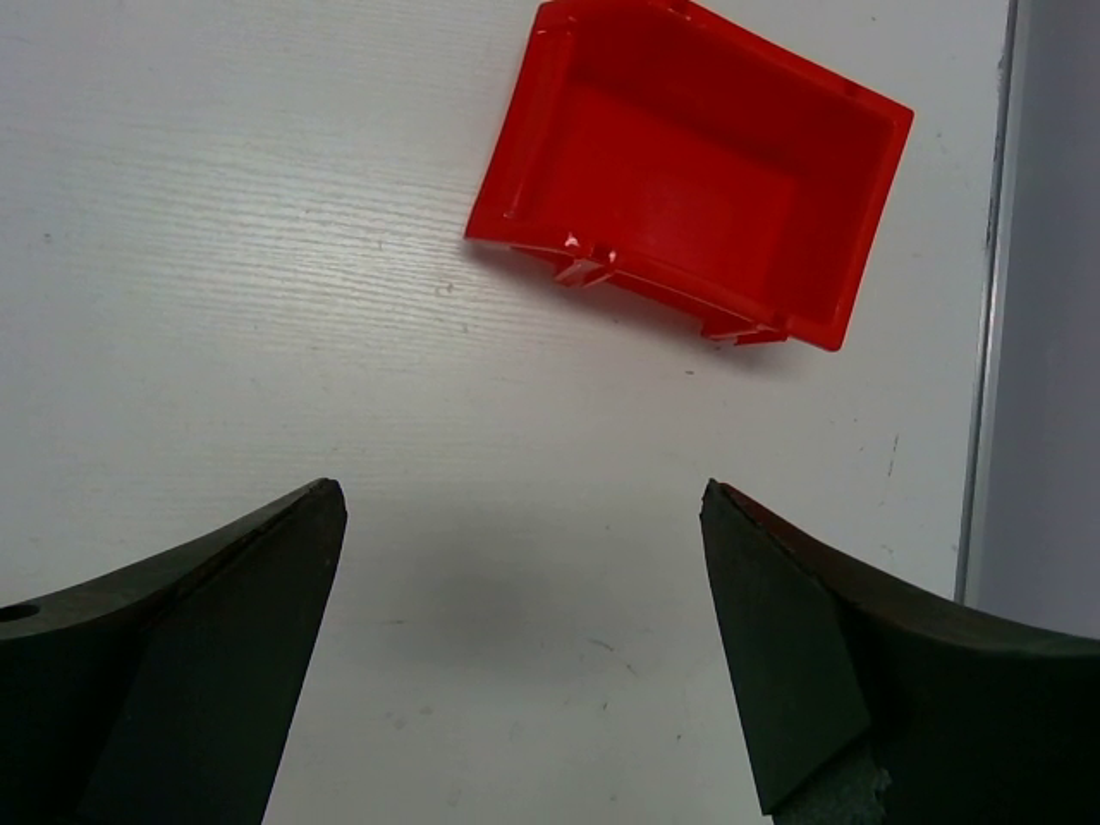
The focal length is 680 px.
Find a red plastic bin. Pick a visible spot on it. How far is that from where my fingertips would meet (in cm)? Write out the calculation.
Where the fingertips would meet: pixel (522, 497), depth ≈ 14.9 cm
Red plastic bin: pixel (681, 162), depth ≈ 37.0 cm
Ahead = object depth - fingertip depth = 37.0 - 14.9 = 22.1 cm
Right of the fingertips ≈ 7.8 cm
Down from the fingertips ≈ -16.0 cm
Straight-line distance = √(ahead² + right² + down²) = √(22.1² + 7.8² + (-16.0)²) = 28.4 cm
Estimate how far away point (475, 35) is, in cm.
34.4
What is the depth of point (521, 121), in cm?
31.8
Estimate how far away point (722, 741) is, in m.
0.399
